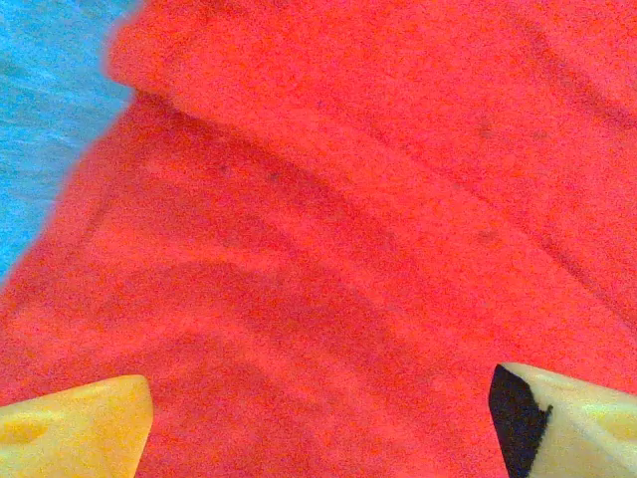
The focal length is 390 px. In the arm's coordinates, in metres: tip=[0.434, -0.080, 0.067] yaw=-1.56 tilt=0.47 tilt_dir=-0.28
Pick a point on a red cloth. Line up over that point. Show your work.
Red cloth: pixel (345, 206)
Going straight down, the gripper lands at: (300, 333)
Error right in the image ≈ 0.018 m
Error up in the image ≈ 0.047 m
Image right, in the arm's axes = (cos(yaw), sin(yaw)) = (cos(-1.56), sin(-1.56)) = (0.011, -1.000)
Image up, in the arm's axes = (-sin(yaw), cos(yaw)) = (1.000, 0.011)
Move = error right * image right + error up * image up = 0.018 * (0.011, -1.000) + 0.047 * (1.000, 0.011) = (0.047, -0.017) m
Goal = tip + move = (0.434, -0.080) + (0.047, -0.017) = (0.481, -0.097) m
Length of the move = sqrt(0.047^2 + (-0.017)^2) = 0.050 m
Already lined up (within 0.02 m)? 0.050 >= 0.02, so no
